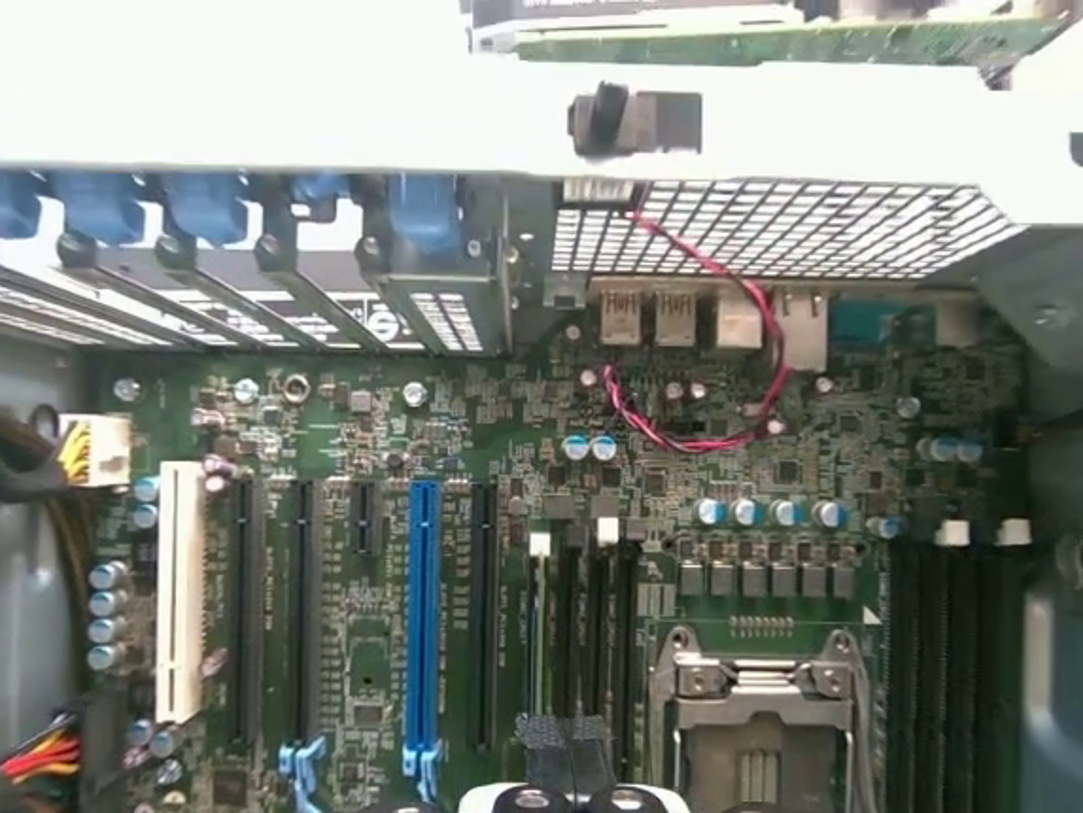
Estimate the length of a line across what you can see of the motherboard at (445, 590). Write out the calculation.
Physical size ≈ 27.6 cm
Edges: (97, 619), (894, 554)
Size in the image = √((894 - 97)² + (619 - 554)²) = 800 px
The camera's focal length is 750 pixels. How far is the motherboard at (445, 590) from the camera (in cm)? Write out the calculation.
Distance from the camera = focal length · physical size / size in the image = 750 · 27.6 / 800 = 25.9 cm
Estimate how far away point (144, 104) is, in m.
0.107
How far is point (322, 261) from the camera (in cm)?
15.4
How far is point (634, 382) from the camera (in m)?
0.256
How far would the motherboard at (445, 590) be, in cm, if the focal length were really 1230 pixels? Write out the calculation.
Distance from the camera = focal length · physical size / size in the image = 1230 · 27.6 / 800 = 42.4 cm
